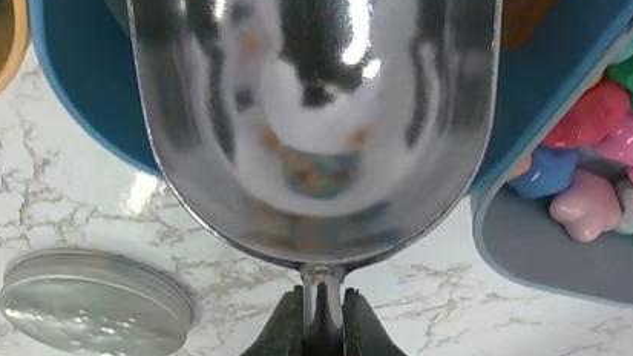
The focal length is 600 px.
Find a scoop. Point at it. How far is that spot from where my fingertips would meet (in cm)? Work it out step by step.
Where the fingertips would meet: at (326, 309), depth ≈ 14.9 cm
Scoop: at (316, 56), depth ≈ 10.1 cm
Ahead = object depth − fingertip depth = 10.1 − 14.9 = -4.8 cm
Right of the fingertips ≈ -0.1 cm
Down from the fingertips ≈ -4.9 cm
Straight-line distance = √(ahead² + right² + down²) = √((-4.8)² + (-0.1)² + (-4.9)²) = 6.9 cm
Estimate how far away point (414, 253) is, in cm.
24.3
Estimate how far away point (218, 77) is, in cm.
10.3
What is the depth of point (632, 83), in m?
0.146
